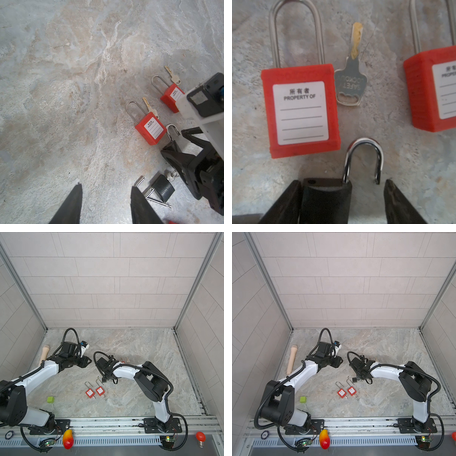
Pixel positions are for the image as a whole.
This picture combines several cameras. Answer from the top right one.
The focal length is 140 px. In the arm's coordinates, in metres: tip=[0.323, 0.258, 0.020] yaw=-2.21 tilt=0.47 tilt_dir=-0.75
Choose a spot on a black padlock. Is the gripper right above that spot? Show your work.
Black padlock: at (326, 198)
Going straight down, the gripper lands at: (337, 188)
Error right in the picture ≈ -0.007 m
Error up in the picture ≈ 0.001 m
Picture right, in the arm's axes = (cos(yaw), sin(yaw)) = (cos(-2.21), sin(-2.21)) = (-0.597, -0.803)
Picture up, in the arm's axes = (-sin(yaw), cos(yaw)) = (0.803, -0.597)
Move = error right × picture right + error up × picture up = -0.007 × (-0.597, -0.803) + 0.001 × (0.803, -0.597) = (0.005, 0.005) m
Goal = tip + move = (0.323, 0.258) + (0.005, 0.005) = (0.328, 0.263) m
Length of the move = √(0.005² + 0.005²) = 0.007 m
Lined up (within 0.02 m)? 0.007 < 0.02, so yes
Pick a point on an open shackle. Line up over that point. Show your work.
Open shackle: at (365, 140)
Going straight down, the gripper lands at: (337, 188)
Error right in the picture ≈ 0.019 m
Error up in the picture ≈ 0.028 m
Picture right, in the arm's axes = (cos(yaw), sin(yaw)) = (cos(-2.21), sin(-2.21)) = (-0.597, -0.803)
Picture up, in the arm's axes = (-sin(yaw), cos(yaw)) = (0.803, -0.597)
Move = error right × picture right + error up × picture up = 0.019 × (-0.597, -0.803) + 0.028 × (0.803, -0.597) = (0.011, -0.032) m
Goal = tip + move = (0.323, 0.258) + (0.011, -0.032) = (0.334, 0.226) m
Length of the move = √(0.011² + (-0.032)²) = 0.034 m
Lined up already (within 0.02 m)? 0.034 ≥ 0.02, so no
